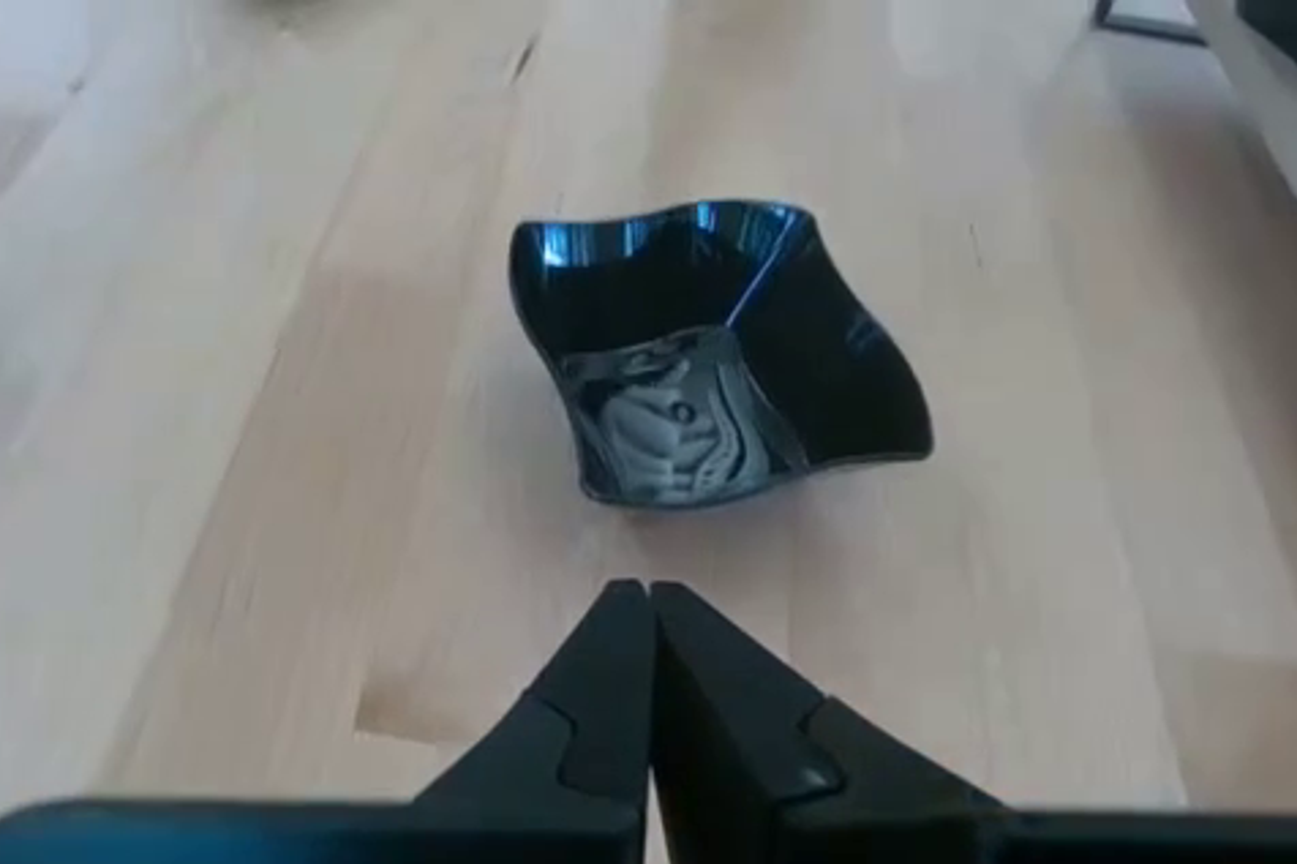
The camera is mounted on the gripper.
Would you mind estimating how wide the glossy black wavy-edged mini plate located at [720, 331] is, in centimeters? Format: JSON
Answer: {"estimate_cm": 8.2}
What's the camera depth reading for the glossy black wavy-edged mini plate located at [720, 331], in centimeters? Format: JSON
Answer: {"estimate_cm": 24.8}
